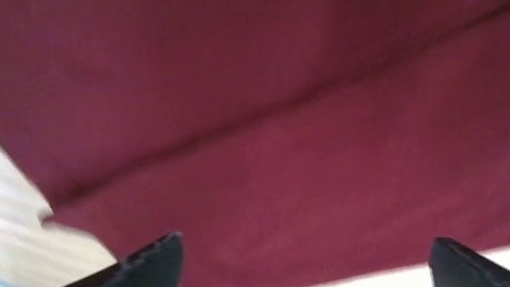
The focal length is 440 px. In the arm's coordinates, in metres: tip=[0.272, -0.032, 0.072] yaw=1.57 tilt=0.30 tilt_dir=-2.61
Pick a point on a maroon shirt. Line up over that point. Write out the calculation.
Maroon shirt: pixel (315, 100)
Spot straight below the gripper: (332, 153)
Error right in the picture ≈ -0.008 m
Error up in the picture ≈ 0.025 m
Picture right, in the arm's axes = (cos(yaw), sin(yaw)) = (cos(1.57), sin(1.57)) = (0.001, 1.000)
Picture up, in the arm's axes = (-sin(yaw), cos(yaw)) = (-1.000, 0.001)
Move = error right × picture right + error up × picture up = -0.008 × (0.001, 1.000) + 0.025 × (-1.000, 0.001) = (-0.025, -0.008) m
Target = tip + move = (0.272, -0.032) + (-0.025, -0.008) = (0.247, -0.040) m
Distance to move = √((-0.025)² + (-0.008)²) = 0.026 m
Lined up before moving (within 0.02 m)? 0.026 ≥ 0.02, so no
